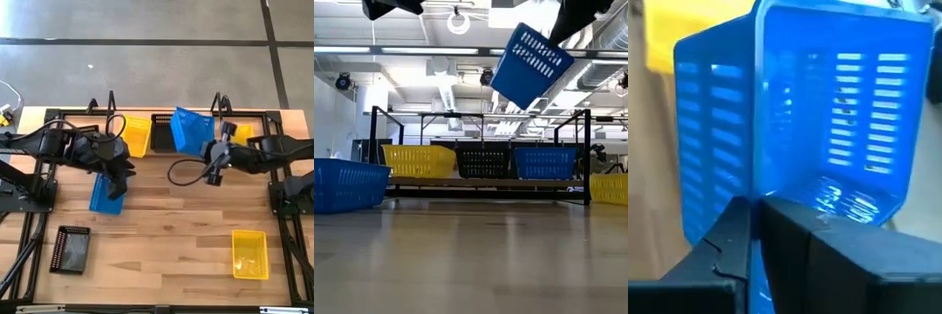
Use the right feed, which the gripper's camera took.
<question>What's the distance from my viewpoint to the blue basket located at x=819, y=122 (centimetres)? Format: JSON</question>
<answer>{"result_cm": 24.2}</answer>
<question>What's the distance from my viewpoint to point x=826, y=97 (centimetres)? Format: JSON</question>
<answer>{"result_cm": 23.8}</answer>
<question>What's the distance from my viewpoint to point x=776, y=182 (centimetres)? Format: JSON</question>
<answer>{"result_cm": 22.9}</answer>
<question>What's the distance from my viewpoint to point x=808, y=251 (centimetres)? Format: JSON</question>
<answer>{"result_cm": 6.9}</answer>
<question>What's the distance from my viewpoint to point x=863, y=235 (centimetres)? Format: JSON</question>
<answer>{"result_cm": 6.7}</answer>
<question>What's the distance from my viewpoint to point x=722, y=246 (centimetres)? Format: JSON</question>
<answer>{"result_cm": 6.9}</answer>
